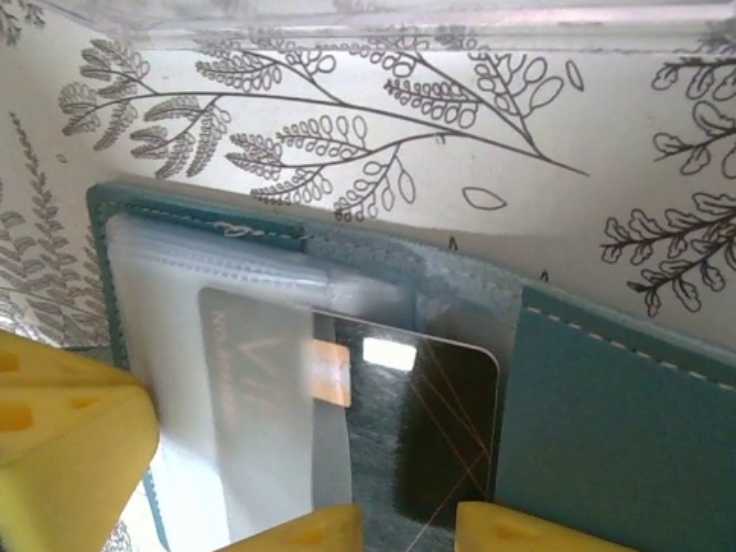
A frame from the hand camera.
> does the point at [131, 137] sit closer to the lens than the point at [647, 225] does
Write 1 for yes and 0 for no.
0
> does the point at [531, 425] sit closer to the lens than the point at [169, 128] does
Write 1 for yes and 0 for no.
1
> Estimate depth: the point at [280, 123]. Use inches. Use a full sentence.
The point at [280, 123] sits 4.0 inches from the camera.
> What's the depth of the point at [441, 476] in this frame? Use inches. Use a full sentence.
The z-distance from the camera to the point at [441, 476] is 3.5 inches.
> How far does the point at [285, 295] lie from the point of view of this shot? Use inches. Use a full sentence.
The scene depth at the point at [285, 295] is 3.8 inches.
